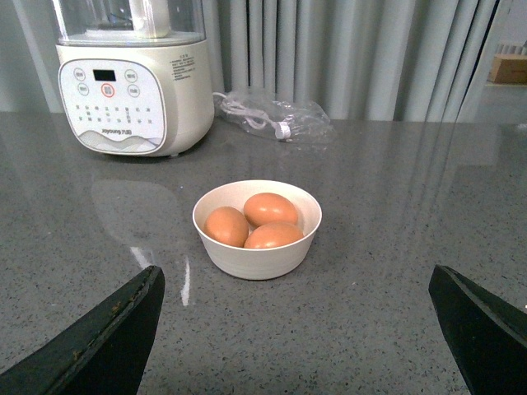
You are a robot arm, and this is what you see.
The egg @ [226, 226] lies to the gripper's left.
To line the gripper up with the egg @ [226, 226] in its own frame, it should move 4 centimetres left and 10 centimetres down.
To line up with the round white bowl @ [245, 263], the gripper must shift left.
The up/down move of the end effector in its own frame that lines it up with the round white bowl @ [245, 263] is 11 centimetres down.
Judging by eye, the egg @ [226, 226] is 29 centimetres from the camera.
